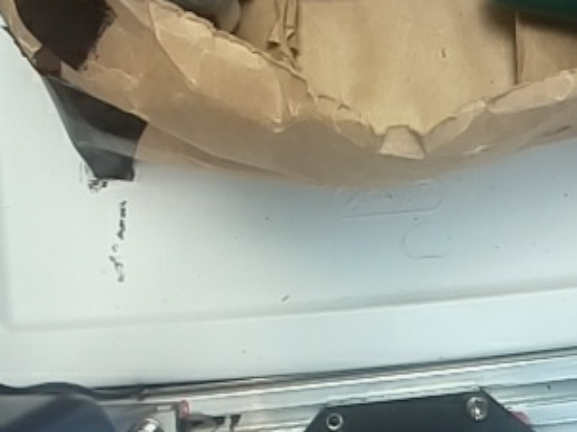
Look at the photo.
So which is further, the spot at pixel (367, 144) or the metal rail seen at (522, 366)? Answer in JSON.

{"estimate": "metal rail seen at (522, 366)"}

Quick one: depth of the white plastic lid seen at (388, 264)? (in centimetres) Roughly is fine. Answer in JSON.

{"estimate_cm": 28}

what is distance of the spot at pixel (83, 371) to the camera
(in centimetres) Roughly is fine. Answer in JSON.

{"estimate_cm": 29}

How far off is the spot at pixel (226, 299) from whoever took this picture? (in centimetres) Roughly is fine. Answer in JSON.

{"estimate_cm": 28}

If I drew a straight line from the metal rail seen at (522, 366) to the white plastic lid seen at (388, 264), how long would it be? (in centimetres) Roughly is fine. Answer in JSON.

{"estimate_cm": 7}

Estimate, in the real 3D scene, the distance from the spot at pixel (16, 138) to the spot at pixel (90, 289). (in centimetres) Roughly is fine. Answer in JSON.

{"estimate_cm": 8}

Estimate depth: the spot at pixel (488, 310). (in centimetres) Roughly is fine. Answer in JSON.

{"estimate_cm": 27}

